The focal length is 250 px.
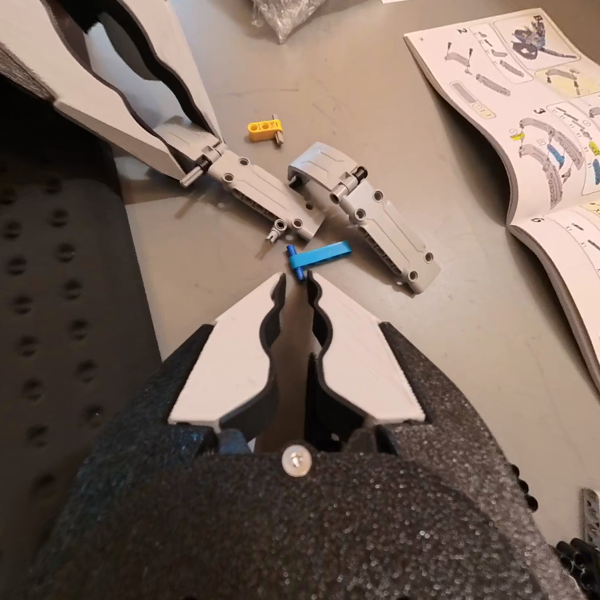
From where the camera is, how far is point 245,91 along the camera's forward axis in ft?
0.616

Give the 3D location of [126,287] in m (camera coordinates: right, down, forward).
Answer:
(-0.096, -0.007, 0.139)

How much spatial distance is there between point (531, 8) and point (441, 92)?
140 mm

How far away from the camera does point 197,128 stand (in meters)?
0.152

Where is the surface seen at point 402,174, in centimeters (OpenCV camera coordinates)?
(7.3, -8.9, 17.8)

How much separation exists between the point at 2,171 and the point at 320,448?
0.234m

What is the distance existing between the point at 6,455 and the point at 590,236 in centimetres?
33.1

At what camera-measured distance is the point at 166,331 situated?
146mm

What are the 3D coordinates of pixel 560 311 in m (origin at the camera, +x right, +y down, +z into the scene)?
(0.165, 0.007, 0.160)

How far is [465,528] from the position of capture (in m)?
0.043

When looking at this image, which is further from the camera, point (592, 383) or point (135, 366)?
point (592, 383)

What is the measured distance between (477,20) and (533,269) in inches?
8.72

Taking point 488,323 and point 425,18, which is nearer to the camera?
point 488,323

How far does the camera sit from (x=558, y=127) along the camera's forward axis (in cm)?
16.6

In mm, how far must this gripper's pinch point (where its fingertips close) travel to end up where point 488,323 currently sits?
122

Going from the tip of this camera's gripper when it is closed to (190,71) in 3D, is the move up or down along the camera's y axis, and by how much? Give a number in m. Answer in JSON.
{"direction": "up", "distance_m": 0.107}

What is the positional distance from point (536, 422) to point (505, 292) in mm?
77

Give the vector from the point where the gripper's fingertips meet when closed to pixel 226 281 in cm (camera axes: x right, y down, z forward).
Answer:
(-4.5, 0.4, 0.3)

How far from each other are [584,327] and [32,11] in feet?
0.989

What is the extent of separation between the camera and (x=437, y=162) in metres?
0.181

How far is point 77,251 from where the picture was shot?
0.135m

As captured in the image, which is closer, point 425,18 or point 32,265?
point 32,265

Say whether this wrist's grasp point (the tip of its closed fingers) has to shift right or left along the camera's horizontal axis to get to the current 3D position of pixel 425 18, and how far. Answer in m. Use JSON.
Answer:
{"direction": "right", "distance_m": 0.106}

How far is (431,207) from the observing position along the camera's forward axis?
17.3cm

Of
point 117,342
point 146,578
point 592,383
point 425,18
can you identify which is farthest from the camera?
point 425,18

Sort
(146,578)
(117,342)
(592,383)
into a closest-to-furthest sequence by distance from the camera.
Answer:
(146,578) → (117,342) → (592,383)

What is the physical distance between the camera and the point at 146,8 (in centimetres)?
11.6
